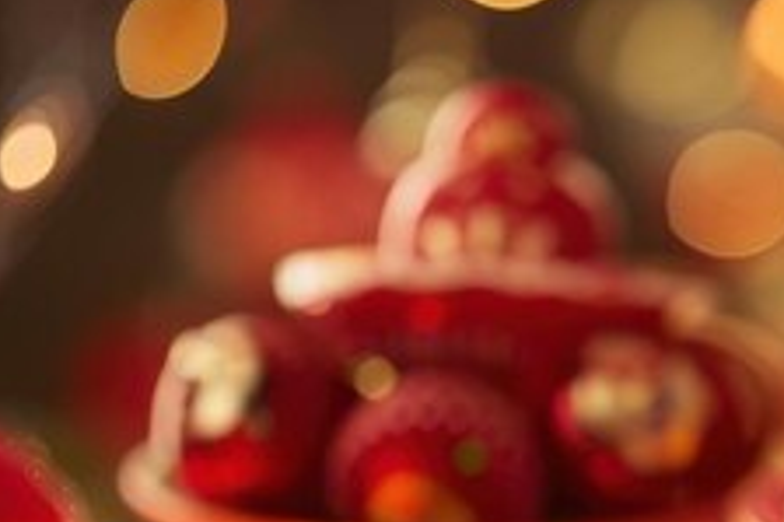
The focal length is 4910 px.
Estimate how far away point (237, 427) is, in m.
1.649
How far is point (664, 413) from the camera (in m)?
1.672
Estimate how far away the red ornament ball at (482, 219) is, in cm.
181.7
